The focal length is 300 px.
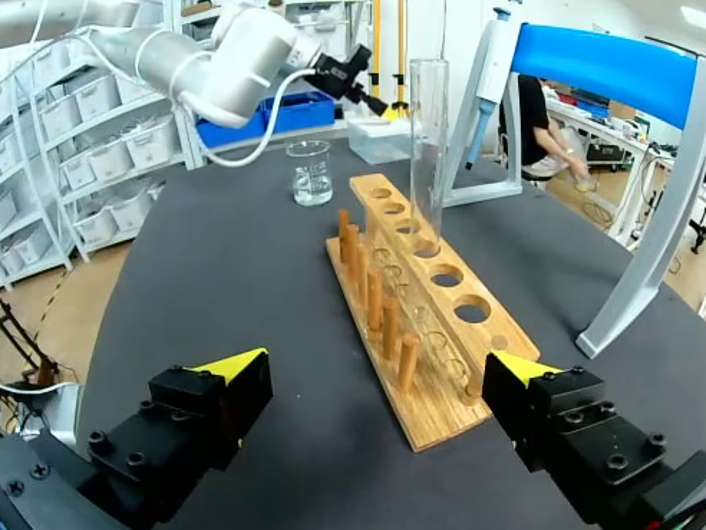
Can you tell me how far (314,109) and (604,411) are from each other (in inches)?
71.96

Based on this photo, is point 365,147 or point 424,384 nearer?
point 424,384

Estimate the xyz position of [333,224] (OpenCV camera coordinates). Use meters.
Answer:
(-0.026, -0.053, 0.395)

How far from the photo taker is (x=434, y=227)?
186 millimetres

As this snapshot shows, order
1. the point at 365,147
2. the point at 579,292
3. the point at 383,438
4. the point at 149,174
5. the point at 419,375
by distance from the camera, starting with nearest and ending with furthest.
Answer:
the point at 383,438 → the point at 419,375 → the point at 579,292 → the point at 365,147 → the point at 149,174

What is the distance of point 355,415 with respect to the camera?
19.9 cm

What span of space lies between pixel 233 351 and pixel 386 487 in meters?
0.170

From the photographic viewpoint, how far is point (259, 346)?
9.92 inches

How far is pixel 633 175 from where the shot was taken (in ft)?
3.455

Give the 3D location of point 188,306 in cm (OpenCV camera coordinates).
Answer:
(-17.8, 4.7, 29.1)

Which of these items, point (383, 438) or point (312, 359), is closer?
point (383, 438)

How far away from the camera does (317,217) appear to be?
1.353ft

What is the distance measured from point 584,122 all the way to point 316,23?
5.370 feet

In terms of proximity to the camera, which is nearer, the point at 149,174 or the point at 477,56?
the point at 477,56

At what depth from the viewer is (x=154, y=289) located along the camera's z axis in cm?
31.5

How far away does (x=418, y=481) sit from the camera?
15.5 cm

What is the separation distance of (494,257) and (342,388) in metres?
0.222

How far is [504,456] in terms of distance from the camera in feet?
0.518

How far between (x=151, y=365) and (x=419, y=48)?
8.677 feet

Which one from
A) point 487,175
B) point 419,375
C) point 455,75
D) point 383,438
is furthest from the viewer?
point 455,75

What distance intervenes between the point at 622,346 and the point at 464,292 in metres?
0.206

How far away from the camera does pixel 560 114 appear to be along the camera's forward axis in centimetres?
133.1

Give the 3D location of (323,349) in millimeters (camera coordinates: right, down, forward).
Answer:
(-25, 71, 247)
